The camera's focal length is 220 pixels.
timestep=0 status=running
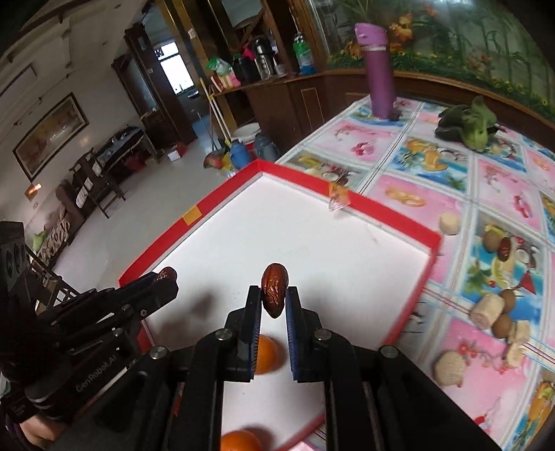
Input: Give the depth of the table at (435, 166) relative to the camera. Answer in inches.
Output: 9.8 in.
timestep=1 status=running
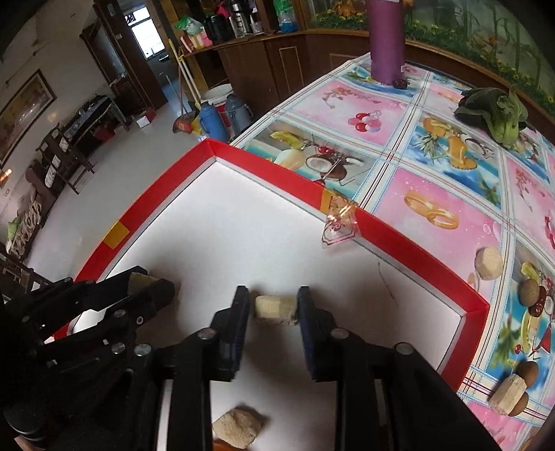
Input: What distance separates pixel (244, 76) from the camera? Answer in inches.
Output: 47.8 in.
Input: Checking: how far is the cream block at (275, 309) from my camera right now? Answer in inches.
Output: 4.1 in.
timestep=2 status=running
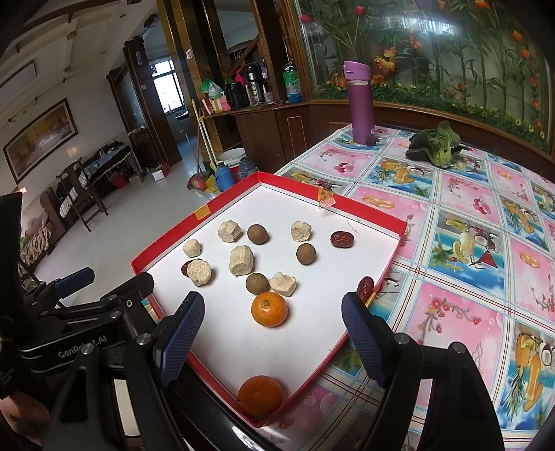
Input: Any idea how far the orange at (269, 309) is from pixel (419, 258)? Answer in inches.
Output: 7.3 in.
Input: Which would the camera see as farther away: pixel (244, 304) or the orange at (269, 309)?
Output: Pixel (244, 304).
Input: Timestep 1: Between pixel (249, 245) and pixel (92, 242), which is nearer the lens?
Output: Pixel (249, 245).
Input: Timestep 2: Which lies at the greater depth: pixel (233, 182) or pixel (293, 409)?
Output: Pixel (233, 182).
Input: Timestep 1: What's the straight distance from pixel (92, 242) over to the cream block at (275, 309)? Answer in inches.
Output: 79.8 in.
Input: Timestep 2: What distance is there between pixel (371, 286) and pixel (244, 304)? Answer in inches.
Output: 5.0 in.
